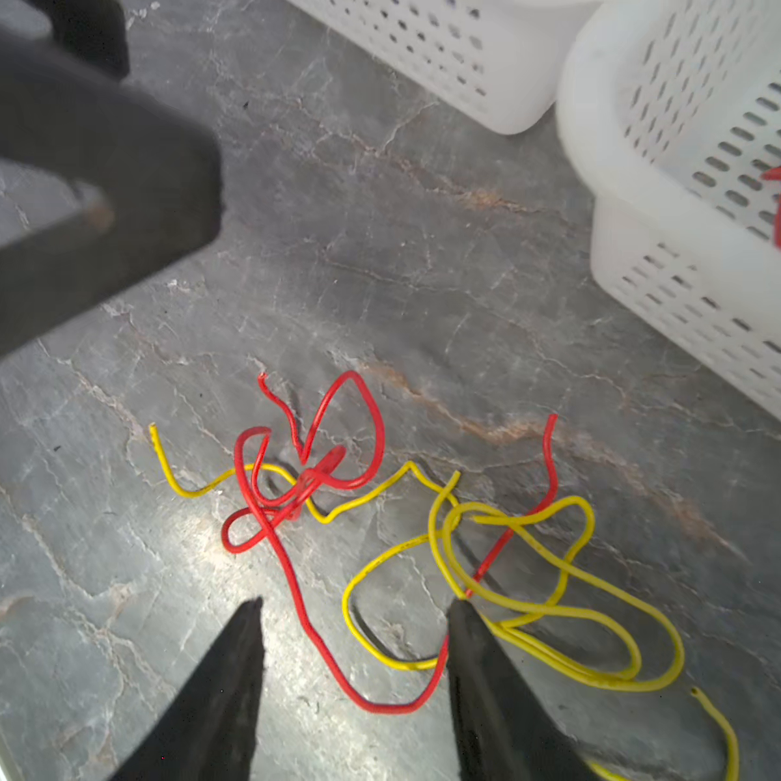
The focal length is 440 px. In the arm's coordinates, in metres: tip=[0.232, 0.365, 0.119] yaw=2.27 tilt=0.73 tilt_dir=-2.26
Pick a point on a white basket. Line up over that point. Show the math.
White basket: at (696, 85)
Spot straight below the gripper: (387, 556)
Gap right in the picture: about 0.133 m
Gap up in the picture: about 0.177 m
Picture right, in the arm's axes = (cos(yaw), sin(yaw)) = (cos(2.27), sin(2.27)) = (-0.644, 0.765)
Picture up, in the arm's axes = (-sin(yaw), cos(yaw)) = (-0.765, -0.644)
Move = gap right * picture right + gap up * picture up = 0.133 * (-0.644, 0.765) + 0.177 * (-0.765, -0.644) = (-0.221, -0.012) m
Goal = tip + move = (0.232, 0.365) + (-0.221, -0.012) = (0.011, 0.353) m
Distance to move = sqrt((-0.221)^2 + (-0.012)^2) = 0.221 m
Lined up to begin with (within 0.02 m)? 0.221 >= 0.02, so no
